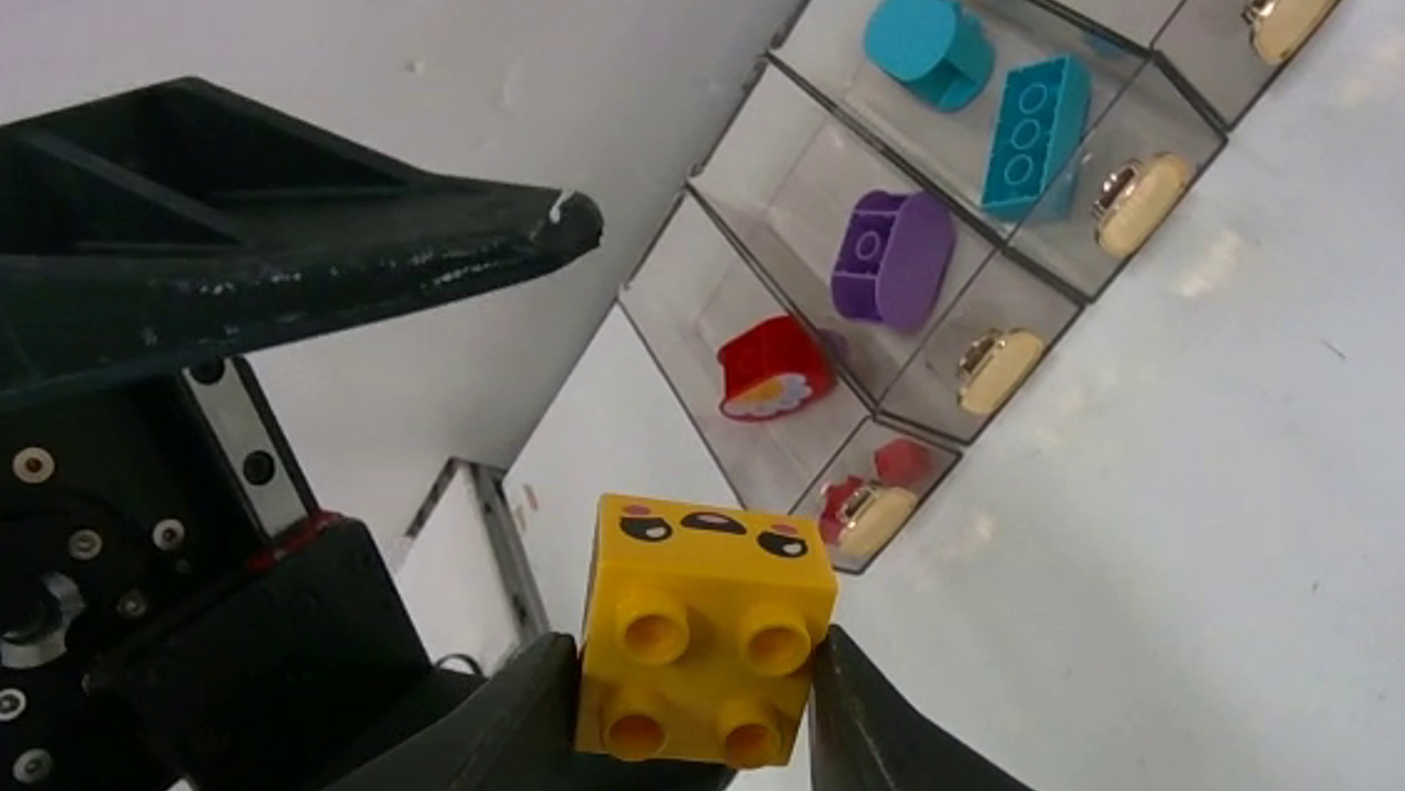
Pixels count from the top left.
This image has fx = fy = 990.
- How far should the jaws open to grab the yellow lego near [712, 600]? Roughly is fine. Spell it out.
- thirty millimetres
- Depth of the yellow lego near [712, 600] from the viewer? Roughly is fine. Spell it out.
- one hundred twenty-eight millimetres
